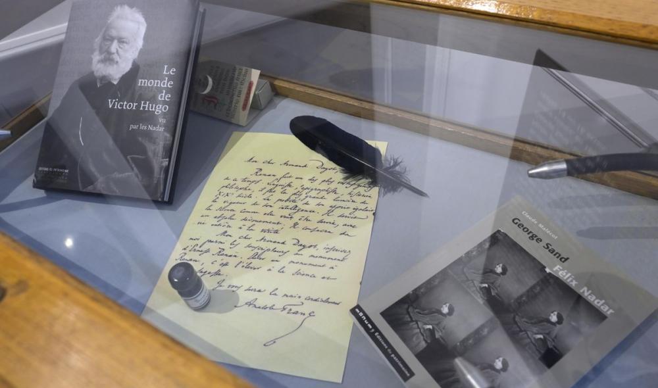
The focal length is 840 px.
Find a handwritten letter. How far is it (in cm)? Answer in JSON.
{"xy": [272, 259], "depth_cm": 93.4}
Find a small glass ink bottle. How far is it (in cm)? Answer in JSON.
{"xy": [189, 285], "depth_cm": 88.7}
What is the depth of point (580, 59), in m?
0.89
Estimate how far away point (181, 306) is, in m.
0.89
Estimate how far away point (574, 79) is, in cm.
92.2
